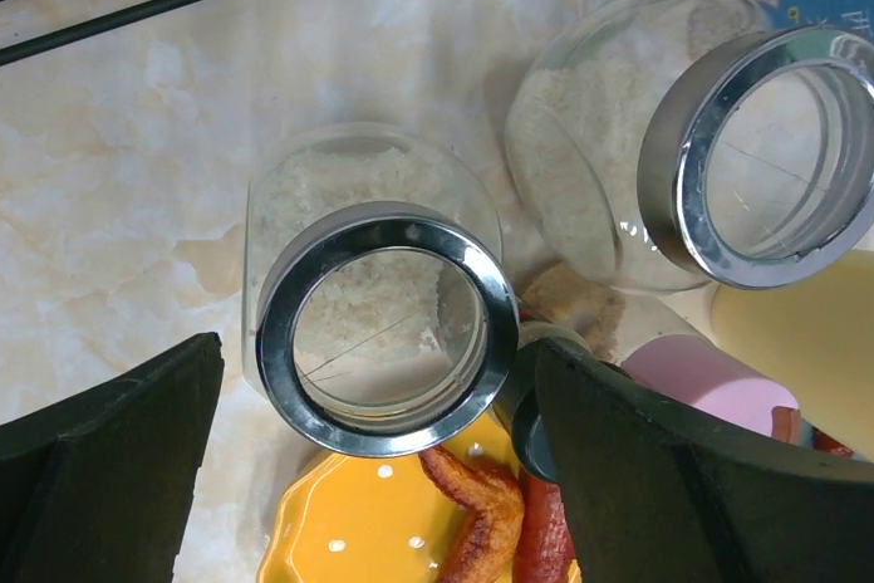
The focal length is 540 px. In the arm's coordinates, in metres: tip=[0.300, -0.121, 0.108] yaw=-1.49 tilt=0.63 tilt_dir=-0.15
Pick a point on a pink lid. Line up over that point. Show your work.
Pink lid: at (676, 366)
Going straight down, the gripper lands at: (337, 271)
Offset right in the picture ≈ 0.097 m
Offset up in the picture ≈ -0.012 m
Picture right, in the arm's axes = (cos(yaw), sin(yaw)) = (cos(-1.49), sin(-1.49)) = (0.081, -0.997)
Picture up, in the arm's axes = (-sin(yaw), cos(yaw)) = (0.997, 0.081)
Move = offset right · picture right + offset up · picture up = 0.097 · (0.081, -0.997) + (-0.012) · (0.997, 0.081) = (-0.004, -0.098) m
New position = tip + move = (0.300, -0.121) + (-0.004, -0.098) = (0.296, -0.219) m
Distance to move = √((-0.004)² + (-0.098)²) = 0.098 m
Lined up before the move (within 0.02 m)? 0.098 ≥ 0.02, so no
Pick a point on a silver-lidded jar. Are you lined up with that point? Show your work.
Silver-lidded jar: at (381, 334)
Going straight down, the gripper lands at: (337, 271)
Offset right in the picture ≈ 0.020 m
Offset up in the picture ≈ -0.031 m
Picture right, in the arm's axes = (cos(yaw), sin(yaw)) = (cos(-1.49), sin(-1.49)) = (0.081, -0.997)
Picture up, in the arm's axes = (-sin(yaw), cos(yaw)) = (0.997, 0.081)
Move = offset right · picture right + offset up · picture up = 0.020 · (0.081, -0.997) + (-0.031) · (0.997, 0.081) = (-0.029, -0.022) m
New position = tip + move = (0.300, -0.121) + (-0.029, -0.022) = (0.271, -0.143) m
Distance to move = √((-0.029)² + (-0.022)²) = 0.036 m
Lined up (within 0.02 m)? 0.036 ≥ 0.02, so no
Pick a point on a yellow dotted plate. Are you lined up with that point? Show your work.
Yellow dotted plate: at (366, 527)
Going straight down, the gripper lands at: (337, 271)
Offset right in the picture ≈ 0.012 m
Offset up in the picture ≈ -0.132 m
Picture right, in the arm's axes = (cos(yaw), sin(yaw)) = (cos(-1.49), sin(-1.49)) = (0.081, -0.997)
Picture up, in the arm's axes = (-sin(yaw), cos(yaw)) = (0.997, 0.081)
Move = offset right · picture right + offset up · picture up = 0.012 · (0.081, -0.997) + (-0.132) · (0.997, 0.081) = (-0.131, -0.023) m
New position = tip + move = (0.300, -0.121) + (-0.131, -0.023) = (0.169, -0.144) m
Distance to move = √((-0.131)² + (-0.023)²) = 0.133 m
Lined up (within 0.02 m)? 0.133 ≥ 0.02, so no
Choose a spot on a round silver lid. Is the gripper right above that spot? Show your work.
Round silver lid: at (843, 64)
Going straight down, the gripper lands at: (337, 271)
Offset right in the picture ≈ 0.117 m
Offset up in the picture ≈ 0.076 m
Picture right, in the arm's axes = (cos(yaw), sin(yaw)) = (cos(-1.49), sin(-1.49)) = (0.081, -0.997)
Picture up, in the arm's axes = (-sin(yaw), cos(yaw)) = (0.997, 0.081)
Move = offset right · picture right + offset up · picture up = 0.117 · (0.081, -0.997) + 0.076 · (0.997, 0.081) = (0.085, -0.110) m
New position = tip + move = (0.300, -0.121) + (0.085, -0.110) = (0.385, -0.231) m
Distance to move = √(0.085² + (-0.110)²) = 0.139 m
Lined up (within 0.02 m)? 0.139 ≥ 0.02, so no
